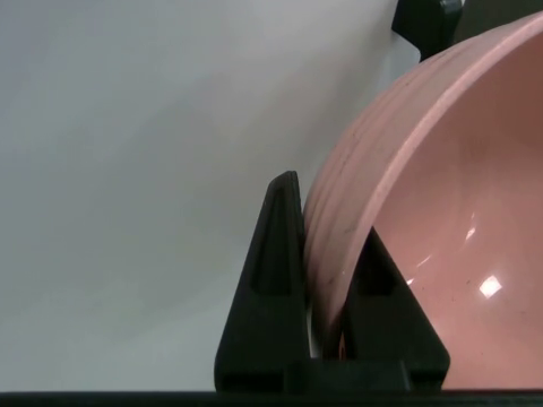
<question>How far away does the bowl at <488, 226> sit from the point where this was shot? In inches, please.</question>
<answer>approx. 6.6 inches</answer>
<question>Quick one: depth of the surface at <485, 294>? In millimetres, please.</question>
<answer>approx. 169 millimetres</answer>
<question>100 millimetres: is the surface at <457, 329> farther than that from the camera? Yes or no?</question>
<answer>yes</answer>
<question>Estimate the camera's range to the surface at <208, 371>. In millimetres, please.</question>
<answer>approx. 269 millimetres</answer>
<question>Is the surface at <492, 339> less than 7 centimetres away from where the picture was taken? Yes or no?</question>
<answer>no</answer>
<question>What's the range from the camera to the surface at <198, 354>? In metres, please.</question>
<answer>approx. 0.262 metres</answer>
